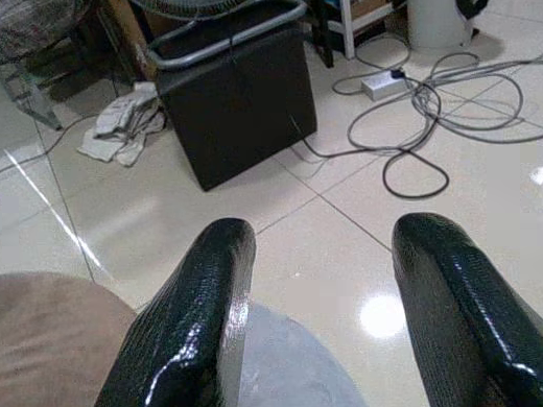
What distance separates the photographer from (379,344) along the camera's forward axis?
0.736 metres

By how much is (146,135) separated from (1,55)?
530 mm

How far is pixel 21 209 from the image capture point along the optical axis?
1252mm

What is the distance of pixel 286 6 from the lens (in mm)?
1064

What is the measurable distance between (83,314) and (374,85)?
3.463 feet

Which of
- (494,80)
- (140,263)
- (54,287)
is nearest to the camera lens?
(54,287)

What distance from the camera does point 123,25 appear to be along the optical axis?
4.647 ft

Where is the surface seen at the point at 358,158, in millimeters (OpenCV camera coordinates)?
(224, -117, 1083)

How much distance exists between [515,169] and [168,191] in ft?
2.817

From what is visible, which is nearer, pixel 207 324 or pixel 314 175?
pixel 207 324

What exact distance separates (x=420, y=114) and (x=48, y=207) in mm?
1076

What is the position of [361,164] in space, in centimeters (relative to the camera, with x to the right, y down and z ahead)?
(22.8, -9.9, 106.4)

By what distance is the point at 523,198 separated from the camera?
2.901ft

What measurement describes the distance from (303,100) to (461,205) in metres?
0.478

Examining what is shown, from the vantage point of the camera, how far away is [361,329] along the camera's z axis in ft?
2.507

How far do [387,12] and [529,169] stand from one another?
819mm

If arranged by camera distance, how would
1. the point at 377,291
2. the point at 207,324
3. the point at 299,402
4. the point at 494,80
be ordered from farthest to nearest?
the point at 494,80 > the point at 377,291 > the point at 299,402 > the point at 207,324

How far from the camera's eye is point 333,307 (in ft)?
2.646

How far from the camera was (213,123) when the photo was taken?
40.12 inches

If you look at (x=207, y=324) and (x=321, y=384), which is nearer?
(x=207, y=324)

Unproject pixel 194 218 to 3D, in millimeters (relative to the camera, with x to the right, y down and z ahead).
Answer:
(-187, 37, 1055)

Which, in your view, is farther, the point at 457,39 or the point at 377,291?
the point at 457,39

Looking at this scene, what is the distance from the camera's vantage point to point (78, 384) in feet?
1.274
